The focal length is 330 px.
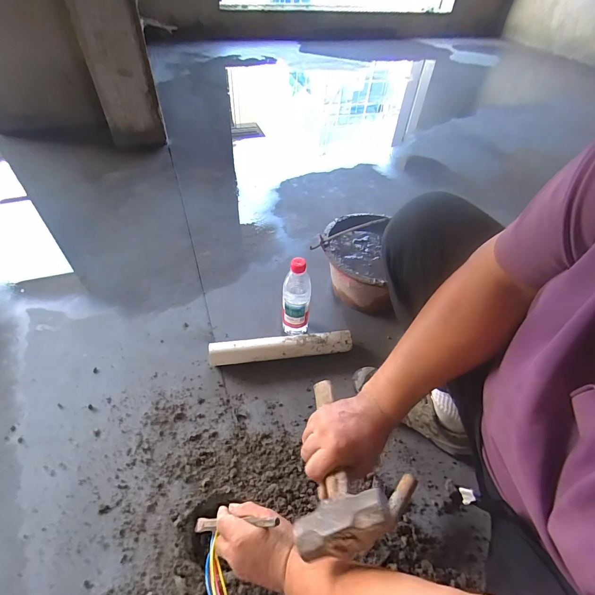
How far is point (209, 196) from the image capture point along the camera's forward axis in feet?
3.97

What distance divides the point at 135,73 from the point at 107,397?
1133mm

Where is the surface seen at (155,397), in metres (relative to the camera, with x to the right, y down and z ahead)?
(-0.301, 0.213, 0.700)

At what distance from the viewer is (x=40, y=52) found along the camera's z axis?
108.0 centimetres

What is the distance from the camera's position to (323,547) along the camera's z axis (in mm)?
327

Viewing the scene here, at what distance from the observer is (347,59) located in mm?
2341

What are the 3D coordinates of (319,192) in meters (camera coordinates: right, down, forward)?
(0.087, -0.410, 1.284)

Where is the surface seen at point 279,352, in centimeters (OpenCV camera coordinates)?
(-4.1, 12.7, 75.2)

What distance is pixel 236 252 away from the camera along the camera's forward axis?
3.363 feet

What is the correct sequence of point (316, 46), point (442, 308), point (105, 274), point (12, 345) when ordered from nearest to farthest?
point (442, 308) < point (12, 345) < point (105, 274) < point (316, 46)

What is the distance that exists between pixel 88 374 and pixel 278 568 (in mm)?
570

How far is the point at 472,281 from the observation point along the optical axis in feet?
1.17

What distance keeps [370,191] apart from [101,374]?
112.3 cm

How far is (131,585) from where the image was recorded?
501mm

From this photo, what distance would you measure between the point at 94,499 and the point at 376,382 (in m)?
0.53

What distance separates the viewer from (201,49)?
7.104 feet

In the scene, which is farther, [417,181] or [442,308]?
[417,181]

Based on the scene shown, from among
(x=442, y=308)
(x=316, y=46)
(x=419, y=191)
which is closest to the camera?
(x=442, y=308)

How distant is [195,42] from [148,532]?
8.494 ft

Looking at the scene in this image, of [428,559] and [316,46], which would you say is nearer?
[428,559]

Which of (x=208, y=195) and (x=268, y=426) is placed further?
(x=208, y=195)

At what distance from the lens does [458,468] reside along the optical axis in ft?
2.08

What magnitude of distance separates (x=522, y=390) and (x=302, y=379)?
1.723ft
